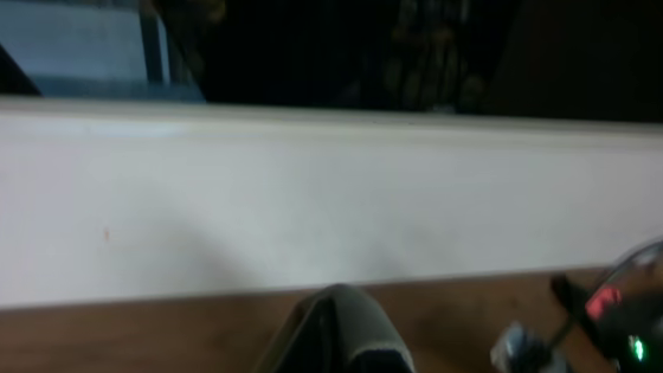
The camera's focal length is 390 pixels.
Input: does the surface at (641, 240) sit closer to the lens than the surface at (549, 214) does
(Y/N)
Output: N
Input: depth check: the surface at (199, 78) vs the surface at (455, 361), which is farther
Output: the surface at (455, 361)
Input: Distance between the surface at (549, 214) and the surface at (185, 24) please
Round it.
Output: 31 inches
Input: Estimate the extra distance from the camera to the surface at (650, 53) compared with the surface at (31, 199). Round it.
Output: 4 inches
